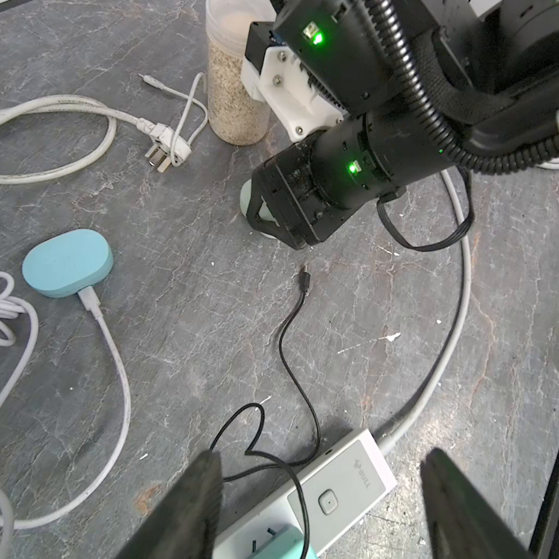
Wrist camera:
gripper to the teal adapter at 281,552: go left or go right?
left
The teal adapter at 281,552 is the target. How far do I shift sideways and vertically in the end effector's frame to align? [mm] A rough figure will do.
left by 25 millimetres / down by 176 millimetres
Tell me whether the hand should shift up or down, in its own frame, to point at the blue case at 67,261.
down
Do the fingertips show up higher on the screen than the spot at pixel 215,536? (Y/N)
Y
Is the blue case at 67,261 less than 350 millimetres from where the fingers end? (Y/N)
Y
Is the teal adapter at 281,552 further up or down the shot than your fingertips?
down
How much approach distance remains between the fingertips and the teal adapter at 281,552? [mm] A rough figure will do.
around 66 millimetres
